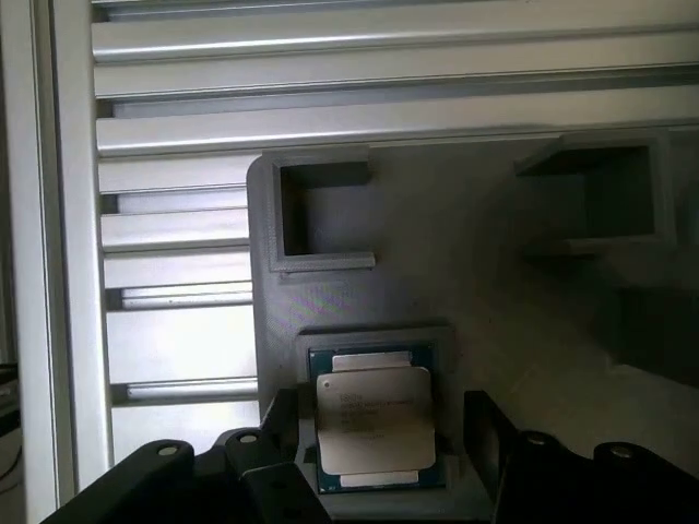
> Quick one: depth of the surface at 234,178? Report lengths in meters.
Depth: 0.175 meters.
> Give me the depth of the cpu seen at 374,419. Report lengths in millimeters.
153 millimeters from the camera.
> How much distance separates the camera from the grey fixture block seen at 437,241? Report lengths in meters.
It's roughly 0.168 meters from the lens.
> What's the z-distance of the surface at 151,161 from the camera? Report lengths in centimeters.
About 17.6 centimeters from the camera.
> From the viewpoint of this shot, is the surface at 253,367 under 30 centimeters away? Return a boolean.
true
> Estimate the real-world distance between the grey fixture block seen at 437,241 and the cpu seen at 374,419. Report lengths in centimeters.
7.1 centimeters
